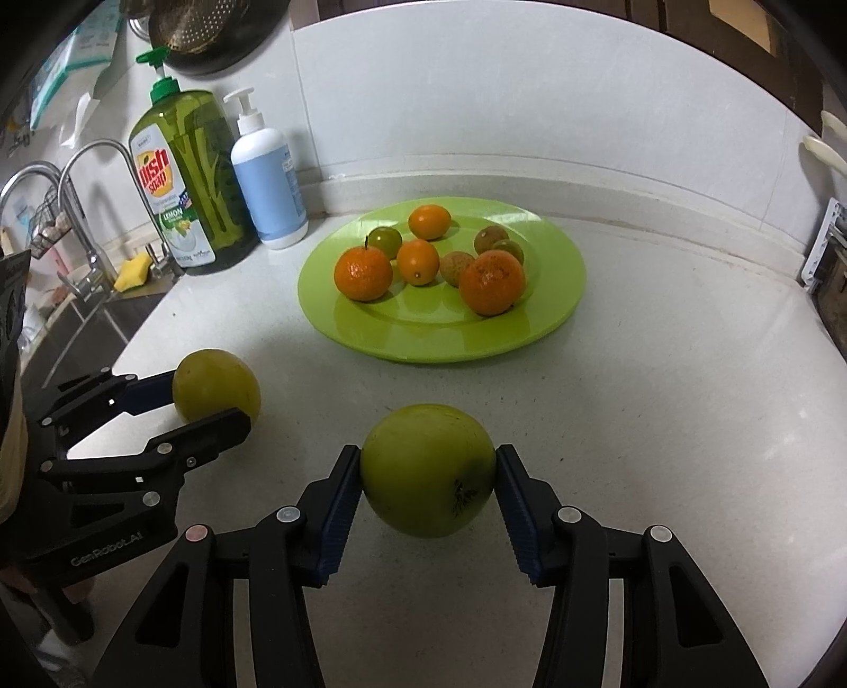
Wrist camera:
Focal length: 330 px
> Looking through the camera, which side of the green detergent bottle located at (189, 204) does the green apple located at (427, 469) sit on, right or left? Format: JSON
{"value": "right"}
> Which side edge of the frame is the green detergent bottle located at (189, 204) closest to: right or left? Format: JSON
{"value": "left"}
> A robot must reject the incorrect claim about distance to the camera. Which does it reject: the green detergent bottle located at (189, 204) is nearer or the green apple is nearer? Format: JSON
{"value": "the green detergent bottle is nearer"}
